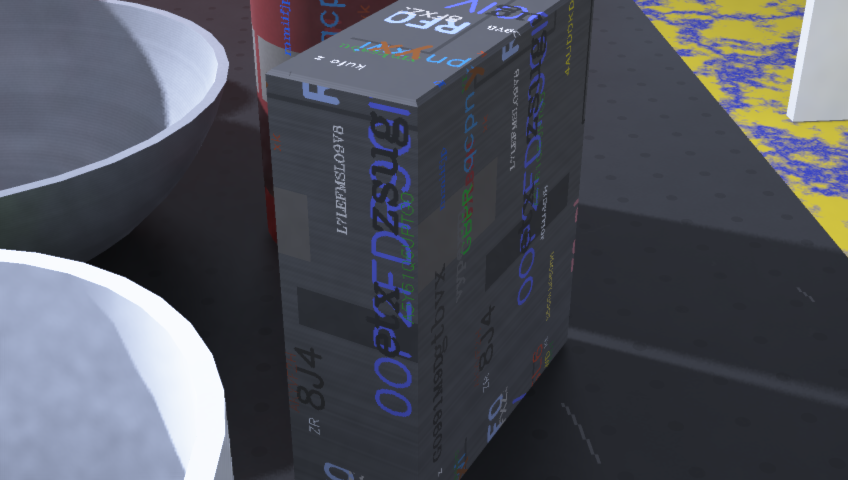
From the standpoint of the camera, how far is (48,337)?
0.507 ft

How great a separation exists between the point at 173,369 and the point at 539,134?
106 mm

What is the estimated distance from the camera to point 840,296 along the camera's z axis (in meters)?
0.292

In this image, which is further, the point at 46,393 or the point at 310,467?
the point at 310,467

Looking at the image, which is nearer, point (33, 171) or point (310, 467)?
point (310, 467)

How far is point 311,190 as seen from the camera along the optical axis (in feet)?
0.625

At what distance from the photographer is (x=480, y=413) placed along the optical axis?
23.1 cm

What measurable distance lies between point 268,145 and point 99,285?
159 mm

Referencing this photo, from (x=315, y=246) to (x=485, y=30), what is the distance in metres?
0.049

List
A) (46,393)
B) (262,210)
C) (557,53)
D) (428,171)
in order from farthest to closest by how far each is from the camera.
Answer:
(262,210) > (557,53) > (428,171) > (46,393)

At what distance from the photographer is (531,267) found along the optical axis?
23.7 cm

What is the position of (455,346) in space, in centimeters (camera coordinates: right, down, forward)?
(0.6, 2.0, 21.0)

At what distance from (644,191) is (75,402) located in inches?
8.76

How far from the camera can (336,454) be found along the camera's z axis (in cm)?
21.8

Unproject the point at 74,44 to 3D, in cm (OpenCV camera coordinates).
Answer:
(-11.2, -6.2, 35.7)

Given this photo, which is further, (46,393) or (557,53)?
(557,53)

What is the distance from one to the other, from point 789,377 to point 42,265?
0.179 m

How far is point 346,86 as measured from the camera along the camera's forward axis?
17.8 cm

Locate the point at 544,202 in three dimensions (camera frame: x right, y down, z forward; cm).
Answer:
(2.5, -0.8, 23.4)

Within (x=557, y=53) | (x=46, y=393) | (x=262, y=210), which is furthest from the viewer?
(x=262, y=210)

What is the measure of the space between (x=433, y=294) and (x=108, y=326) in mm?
64

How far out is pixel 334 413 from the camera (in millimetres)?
213

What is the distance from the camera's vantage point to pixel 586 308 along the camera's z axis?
0.942ft
